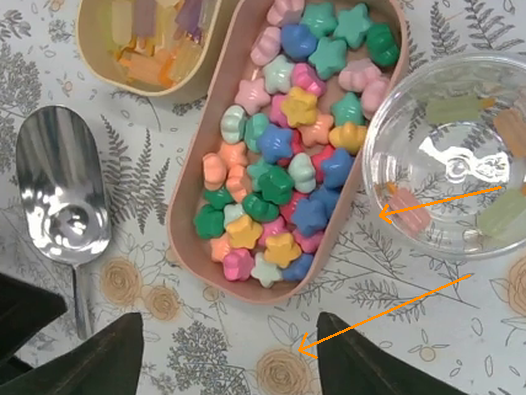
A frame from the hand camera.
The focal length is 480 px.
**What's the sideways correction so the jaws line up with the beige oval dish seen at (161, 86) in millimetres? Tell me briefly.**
From here, 47 mm to the left.

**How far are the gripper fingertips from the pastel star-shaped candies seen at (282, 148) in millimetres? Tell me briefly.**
Close to 167 mm.

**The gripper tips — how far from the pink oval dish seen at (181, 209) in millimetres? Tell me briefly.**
About 180 mm from the pink oval dish seen at (181, 209).

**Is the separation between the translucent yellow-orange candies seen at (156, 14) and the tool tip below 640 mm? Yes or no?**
yes

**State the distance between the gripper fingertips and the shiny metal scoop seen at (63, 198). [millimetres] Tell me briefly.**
Distance is 270 mm.

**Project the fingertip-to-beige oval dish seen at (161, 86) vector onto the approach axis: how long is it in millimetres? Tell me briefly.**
About 218 mm, forward only.

